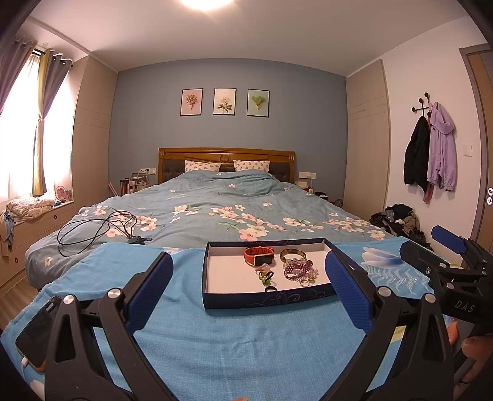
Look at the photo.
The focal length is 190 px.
From the image, the width of the orange wristband is estimated at 0.064 m.
Seen from the camera, the green trinket lies at a depth of 0.331 m.
When the shallow dark-blue box and the orange wristband are compared by distance to the camera, the closer is the shallow dark-blue box.
